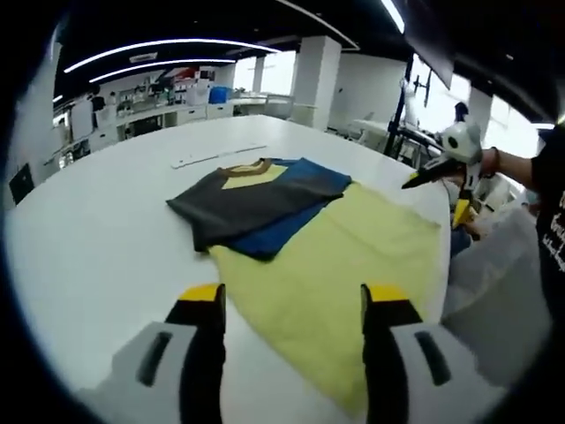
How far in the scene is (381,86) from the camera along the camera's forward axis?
3.533 meters

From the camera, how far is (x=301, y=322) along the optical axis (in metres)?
0.159

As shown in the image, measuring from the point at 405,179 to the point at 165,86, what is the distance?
21.063 feet

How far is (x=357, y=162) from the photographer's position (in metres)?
0.582

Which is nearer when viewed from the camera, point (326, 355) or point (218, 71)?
point (326, 355)

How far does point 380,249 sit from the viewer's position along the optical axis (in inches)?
10.08

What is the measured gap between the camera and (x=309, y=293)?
188mm

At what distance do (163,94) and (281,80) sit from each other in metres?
3.655

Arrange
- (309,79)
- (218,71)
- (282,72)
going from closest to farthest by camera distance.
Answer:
(309,79) → (282,72) → (218,71)

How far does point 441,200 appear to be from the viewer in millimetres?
451

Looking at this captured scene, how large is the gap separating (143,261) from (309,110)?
13.573 feet

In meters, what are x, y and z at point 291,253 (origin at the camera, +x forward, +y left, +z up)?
(0.235, -0.001, -0.056)

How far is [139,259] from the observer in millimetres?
179

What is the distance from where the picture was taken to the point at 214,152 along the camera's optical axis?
1.637 feet

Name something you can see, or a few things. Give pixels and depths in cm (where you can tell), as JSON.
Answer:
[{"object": "pale yellow cloth sheet", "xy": [353, 265], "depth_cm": 22.7}, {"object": "folded garment", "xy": [260, 199], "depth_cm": 31.4}, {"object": "round white table", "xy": [97, 238]}]

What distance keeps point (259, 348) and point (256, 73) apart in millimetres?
6966

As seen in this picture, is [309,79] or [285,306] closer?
[285,306]

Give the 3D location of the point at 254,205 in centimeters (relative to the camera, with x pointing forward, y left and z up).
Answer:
(29.6, 5.8, 0.6)
